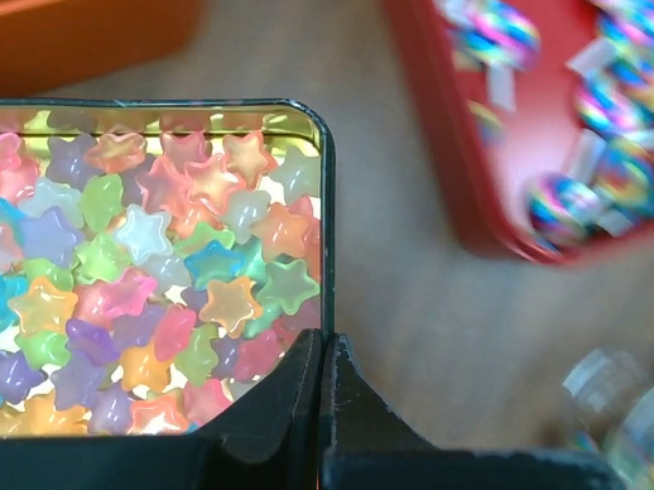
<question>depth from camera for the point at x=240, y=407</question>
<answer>8.8 cm</answer>
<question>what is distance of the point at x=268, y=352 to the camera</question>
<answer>17.3 cm</answer>
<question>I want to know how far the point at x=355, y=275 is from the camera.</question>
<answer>19.2 cm</answer>
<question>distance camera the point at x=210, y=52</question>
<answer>19.3 cm</answer>
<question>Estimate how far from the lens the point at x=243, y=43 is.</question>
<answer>19.3 cm</answer>
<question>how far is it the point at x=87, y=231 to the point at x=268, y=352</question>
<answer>7.3 cm</answer>
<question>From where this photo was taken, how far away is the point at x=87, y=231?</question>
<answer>16.8 cm</answer>
